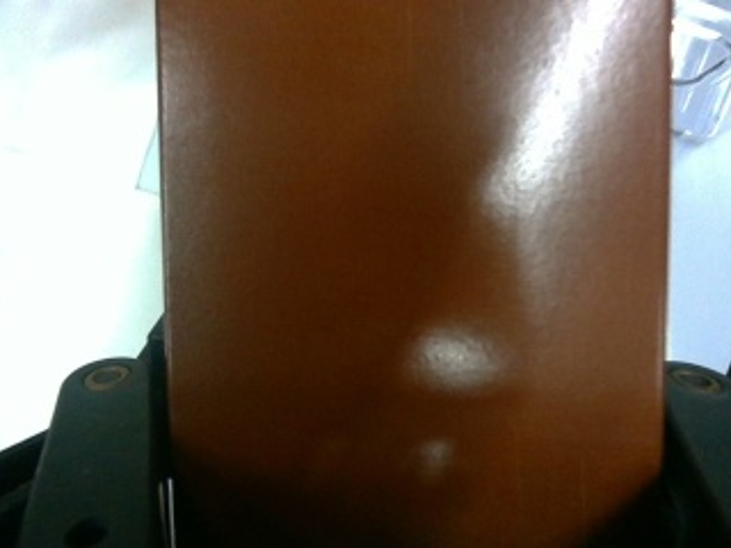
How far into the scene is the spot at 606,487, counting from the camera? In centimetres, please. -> 6.9 centimetres
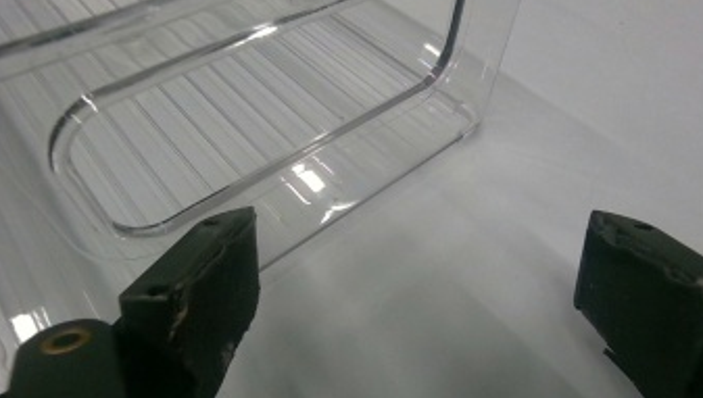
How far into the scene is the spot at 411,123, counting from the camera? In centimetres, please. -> 17.4 centimetres
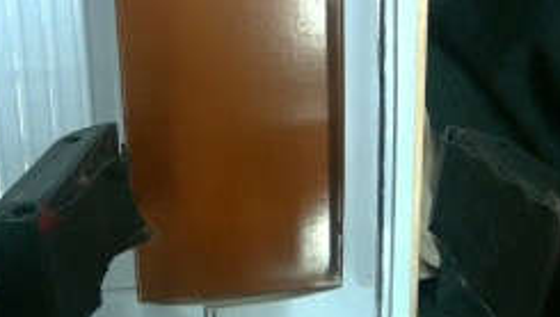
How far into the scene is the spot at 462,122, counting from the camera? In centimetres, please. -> 27.5 centimetres
